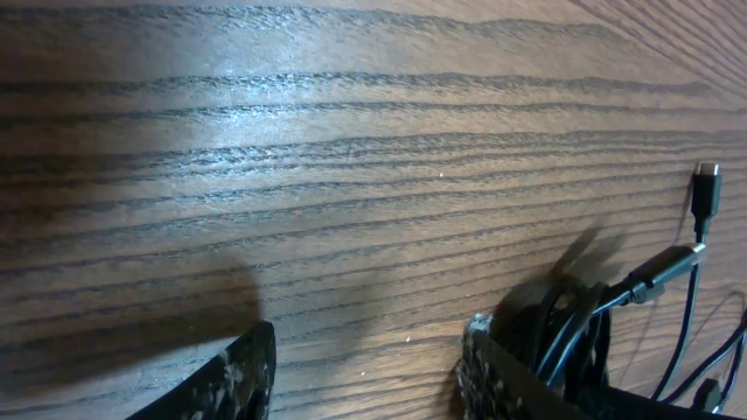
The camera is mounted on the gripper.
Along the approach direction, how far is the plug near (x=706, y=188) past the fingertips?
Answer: 130 millimeters
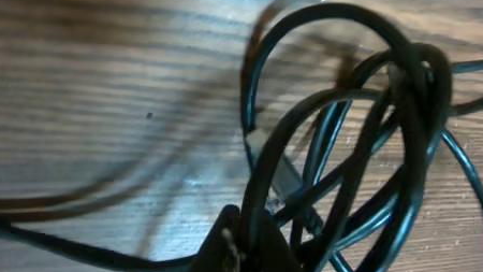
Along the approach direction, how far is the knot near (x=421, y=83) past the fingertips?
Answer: 27 millimeters
